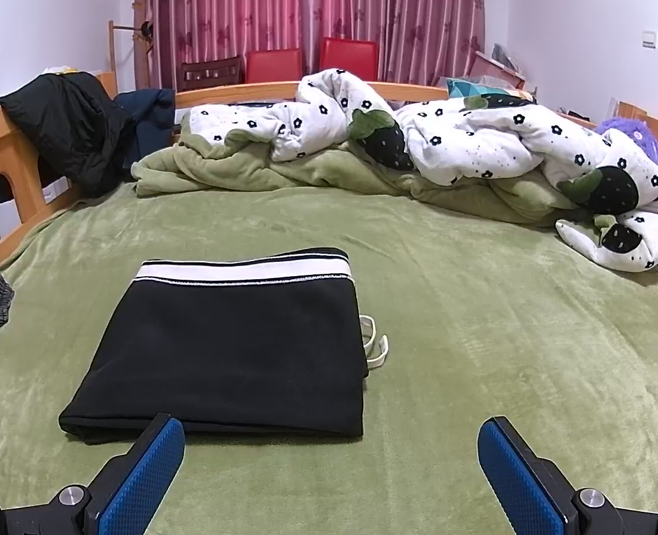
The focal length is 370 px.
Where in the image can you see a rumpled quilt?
(474, 148)

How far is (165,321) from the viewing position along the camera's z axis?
43.0 centimetres

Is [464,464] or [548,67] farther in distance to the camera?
[548,67]

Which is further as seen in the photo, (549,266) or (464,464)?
(549,266)

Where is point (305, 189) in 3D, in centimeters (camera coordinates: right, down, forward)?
(-5.9, -19.6, 91.4)

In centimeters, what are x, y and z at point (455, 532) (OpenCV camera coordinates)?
(11.1, 22.6, 24.6)

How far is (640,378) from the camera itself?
0.376 metres

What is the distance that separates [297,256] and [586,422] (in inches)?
16.75

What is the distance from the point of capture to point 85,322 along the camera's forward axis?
0.485 m

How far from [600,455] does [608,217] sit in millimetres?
590

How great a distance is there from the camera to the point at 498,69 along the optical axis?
6.112 ft

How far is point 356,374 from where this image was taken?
367mm

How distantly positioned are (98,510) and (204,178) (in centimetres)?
95.9

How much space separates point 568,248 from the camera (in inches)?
27.93

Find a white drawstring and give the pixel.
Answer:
(375, 363)

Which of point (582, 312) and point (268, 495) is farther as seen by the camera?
point (582, 312)

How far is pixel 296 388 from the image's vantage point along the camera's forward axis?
1.158 ft

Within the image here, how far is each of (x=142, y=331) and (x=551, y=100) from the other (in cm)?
225.6

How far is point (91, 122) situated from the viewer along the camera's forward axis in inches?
33.29
